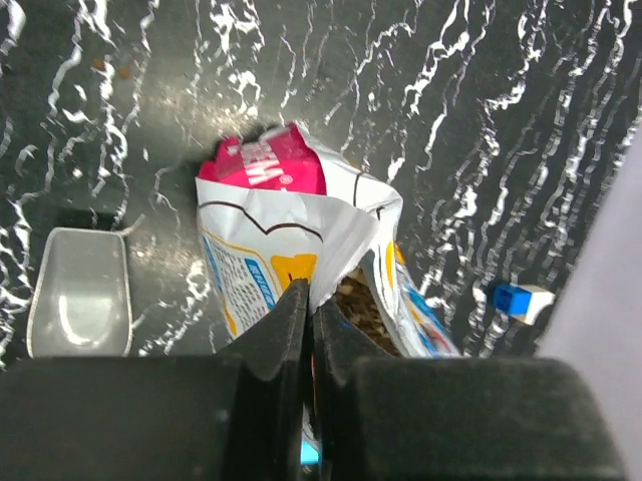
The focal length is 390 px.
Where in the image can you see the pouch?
(271, 220)

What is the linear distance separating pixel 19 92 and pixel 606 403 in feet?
2.639

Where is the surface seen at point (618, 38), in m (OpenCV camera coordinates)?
(0.411, -0.277, 0.524)

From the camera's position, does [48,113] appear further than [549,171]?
No

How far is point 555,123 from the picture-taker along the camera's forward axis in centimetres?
52.3

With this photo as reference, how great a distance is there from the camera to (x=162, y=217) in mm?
380

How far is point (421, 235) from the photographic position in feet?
1.620

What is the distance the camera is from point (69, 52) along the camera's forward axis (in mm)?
320

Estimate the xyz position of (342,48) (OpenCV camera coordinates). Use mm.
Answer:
(29, -199, 398)

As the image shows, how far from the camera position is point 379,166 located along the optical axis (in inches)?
17.62

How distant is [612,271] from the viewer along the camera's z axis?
591 mm

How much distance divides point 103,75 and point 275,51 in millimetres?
155

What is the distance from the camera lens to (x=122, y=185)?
14.18 inches

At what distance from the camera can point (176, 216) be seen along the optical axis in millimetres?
384

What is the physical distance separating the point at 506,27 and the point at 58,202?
0.517m

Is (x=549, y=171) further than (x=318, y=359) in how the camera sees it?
Yes

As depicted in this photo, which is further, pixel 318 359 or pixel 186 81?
pixel 186 81

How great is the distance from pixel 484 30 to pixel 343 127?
0.208 m
